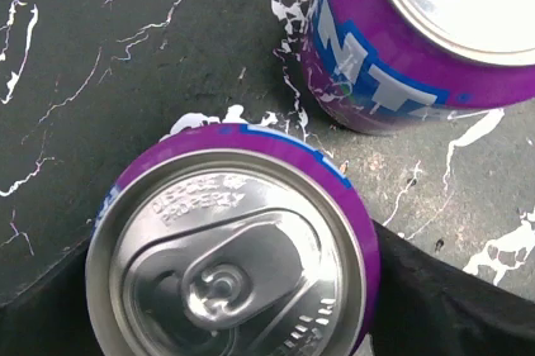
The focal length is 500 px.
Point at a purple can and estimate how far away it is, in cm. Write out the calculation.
Position in the image: (233, 256)
Opposite edges: (92, 240), (373, 311)
Size in the image = √((373 − 92)² + (311 − 240)²) = 290 px
Physical size ≈ 6.2 cm
Depth = focal length × physical size ÷ size in the image = 500 × 6.2 ÷ 290 = 10.7 cm
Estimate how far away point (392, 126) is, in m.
0.159
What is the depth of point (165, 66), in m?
0.210
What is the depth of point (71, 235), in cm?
21.3
